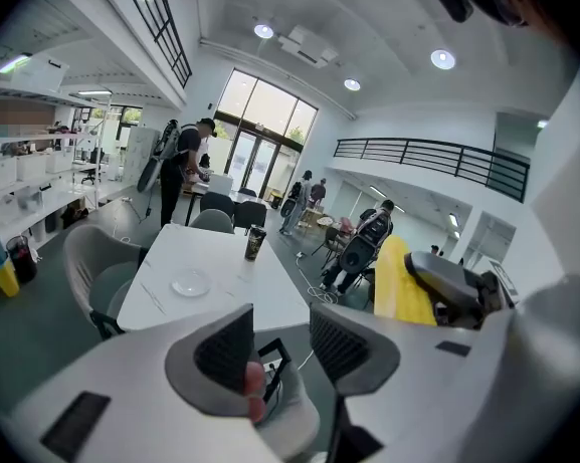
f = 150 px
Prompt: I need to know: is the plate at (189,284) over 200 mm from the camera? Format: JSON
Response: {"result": true}

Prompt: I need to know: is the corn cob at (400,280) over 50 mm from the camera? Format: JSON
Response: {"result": true}

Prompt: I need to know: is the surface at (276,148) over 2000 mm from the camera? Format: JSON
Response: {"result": true}

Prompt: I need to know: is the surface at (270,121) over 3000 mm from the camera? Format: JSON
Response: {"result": true}

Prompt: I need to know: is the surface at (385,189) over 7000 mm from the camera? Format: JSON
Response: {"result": false}

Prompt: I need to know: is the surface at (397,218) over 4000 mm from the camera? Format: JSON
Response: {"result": true}

